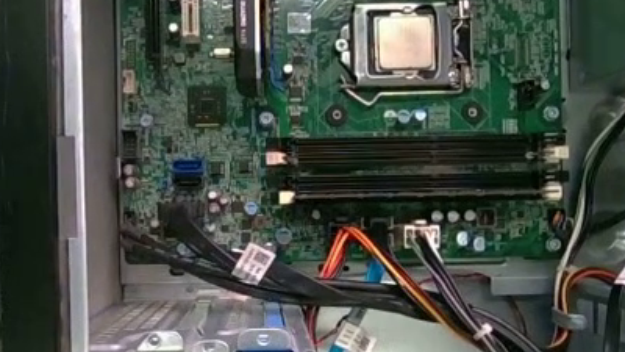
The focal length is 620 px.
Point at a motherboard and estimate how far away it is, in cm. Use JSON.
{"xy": [339, 11], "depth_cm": 34.0}
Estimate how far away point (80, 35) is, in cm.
19.3
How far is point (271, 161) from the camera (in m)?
0.322
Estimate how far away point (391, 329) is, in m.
0.358
